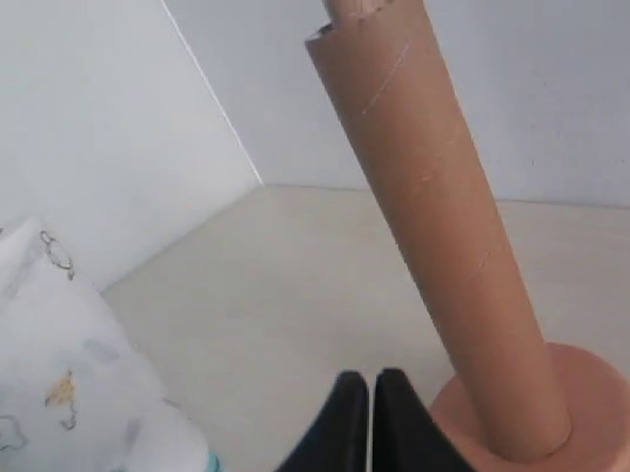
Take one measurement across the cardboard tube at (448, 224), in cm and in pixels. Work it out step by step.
Real span ≈ 4.6 cm
Endpoints: (399, 245), (495, 206)
Span in the image = sqrt((495 - 399)^2 + (245 - 206)^2) = 104 px
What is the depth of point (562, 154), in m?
0.536
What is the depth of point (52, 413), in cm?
26.8
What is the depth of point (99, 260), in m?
0.885
